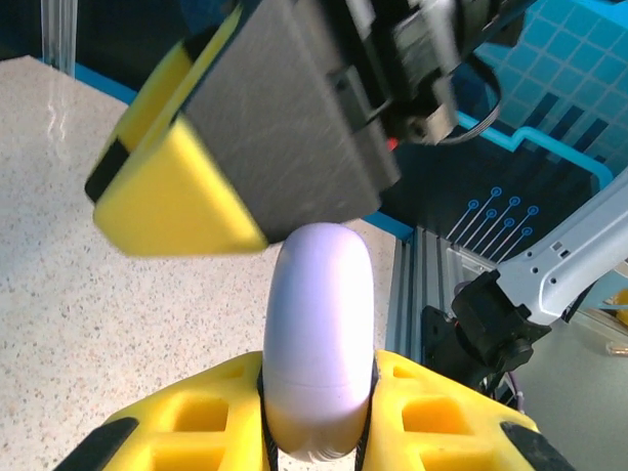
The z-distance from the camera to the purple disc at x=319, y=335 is 7 centimeters.
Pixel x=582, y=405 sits 56 centimeters from the camera.
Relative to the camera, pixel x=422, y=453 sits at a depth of 6 centimeters.
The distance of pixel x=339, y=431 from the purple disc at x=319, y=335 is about 2 centimeters.
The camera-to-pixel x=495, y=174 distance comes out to 67 centimeters.
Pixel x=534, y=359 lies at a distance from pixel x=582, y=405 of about 8 centimeters.
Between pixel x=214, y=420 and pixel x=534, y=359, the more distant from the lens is pixel x=534, y=359.
